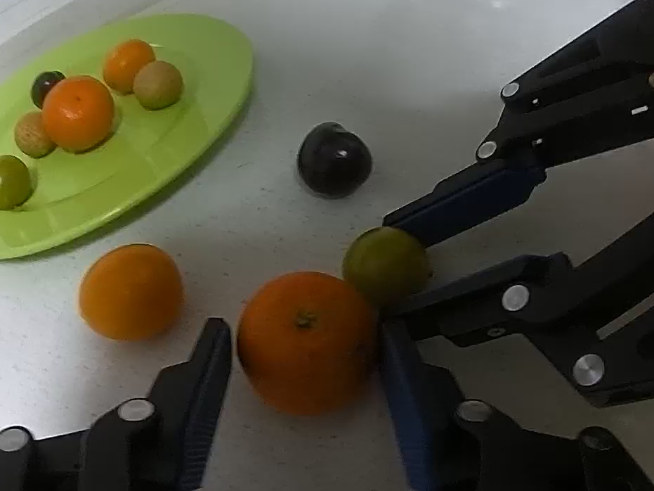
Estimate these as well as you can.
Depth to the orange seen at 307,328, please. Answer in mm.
105
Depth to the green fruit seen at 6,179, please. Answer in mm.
176
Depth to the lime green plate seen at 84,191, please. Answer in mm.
183
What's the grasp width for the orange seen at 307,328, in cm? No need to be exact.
4
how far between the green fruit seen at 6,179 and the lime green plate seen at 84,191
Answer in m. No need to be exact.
0.05
